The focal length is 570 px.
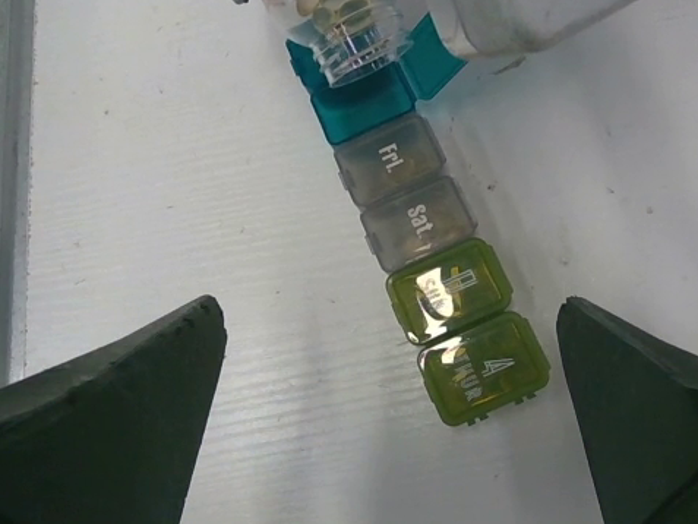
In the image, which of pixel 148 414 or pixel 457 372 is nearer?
pixel 148 414

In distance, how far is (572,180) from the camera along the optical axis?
0.734 feet

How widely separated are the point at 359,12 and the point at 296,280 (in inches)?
4.24

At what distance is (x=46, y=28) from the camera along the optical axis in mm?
305

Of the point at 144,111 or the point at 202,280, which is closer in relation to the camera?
the point at 202,280

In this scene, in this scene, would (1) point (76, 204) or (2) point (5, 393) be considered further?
(1) point (76, 204)

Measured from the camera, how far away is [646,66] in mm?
227

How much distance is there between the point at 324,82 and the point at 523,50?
0.154m

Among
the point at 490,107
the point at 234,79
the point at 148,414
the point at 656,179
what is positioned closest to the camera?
the point at 148,414

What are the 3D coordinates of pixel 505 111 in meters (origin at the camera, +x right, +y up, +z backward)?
(0.067, 0.064, -0.237)

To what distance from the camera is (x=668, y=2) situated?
232mm

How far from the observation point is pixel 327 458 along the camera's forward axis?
22.1 cm

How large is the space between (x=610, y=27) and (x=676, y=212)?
0.088 meters

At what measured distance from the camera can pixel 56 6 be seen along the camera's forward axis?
307mm

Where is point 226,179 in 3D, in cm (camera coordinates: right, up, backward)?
(-5.5, 3.7, -26.0)

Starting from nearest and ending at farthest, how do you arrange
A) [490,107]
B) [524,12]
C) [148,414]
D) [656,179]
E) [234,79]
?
[524,12] → [148,414] → [656,179] → [490,107] → [234,79]

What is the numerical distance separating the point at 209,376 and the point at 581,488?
13.9 centimetres

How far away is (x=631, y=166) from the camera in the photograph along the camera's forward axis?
219 mm

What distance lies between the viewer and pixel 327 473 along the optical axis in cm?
22.0

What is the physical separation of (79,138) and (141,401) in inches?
8.50

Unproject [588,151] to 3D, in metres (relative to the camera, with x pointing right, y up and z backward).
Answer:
(0.099, 0.045, -0.225)

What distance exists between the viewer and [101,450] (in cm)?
9.4

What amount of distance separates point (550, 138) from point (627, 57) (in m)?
0.049
